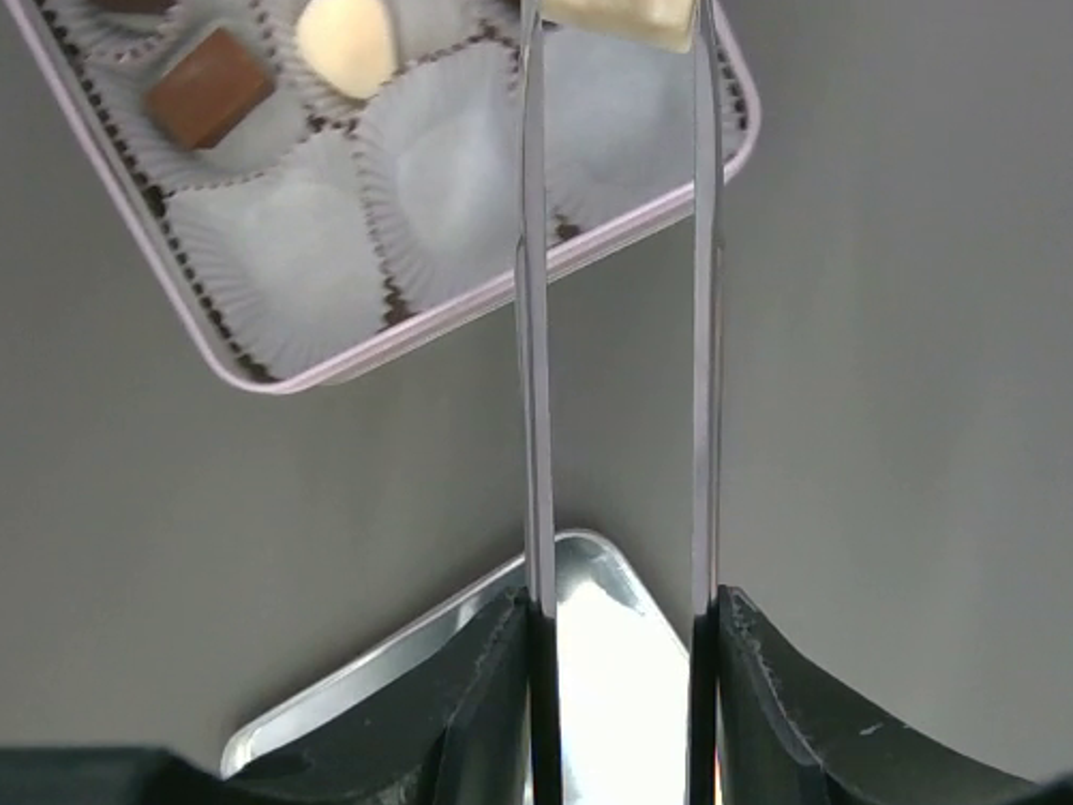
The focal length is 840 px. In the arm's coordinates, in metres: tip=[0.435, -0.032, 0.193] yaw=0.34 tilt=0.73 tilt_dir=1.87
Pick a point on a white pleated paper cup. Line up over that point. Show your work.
White pleated paper cup: at (279, 253)
Going straight down, the gripper lands at: (613, 488)
Offset right in the image ≈ -0.117 m
Offset up in the image ≈ 0.087 m
Image right, in the arm's axes = (cos(yaw), sin(yaw)) = (cos(0.34), sin(0.34)) = (0.943, 0.333)
Image up, in the arm's axes = (-sin(yaw), cos(yaw)) = (-0.333, 0.943)
Move = offset right × image right + offset up × image up = -0.117 × (0.943, 0.333) + 0.087 × (-0.333, 0.943) = (-0.139, 0.043) m
New position = tip + move = (0.435, -0.032) + (-0.139, 0.043) = (0.296, 0.011) m
Length of the move = √((-0.139)² + 0.043²) = 0.145 m
Lined up already (within 0.02 m)? 0.145 ≥ 0.02, so no
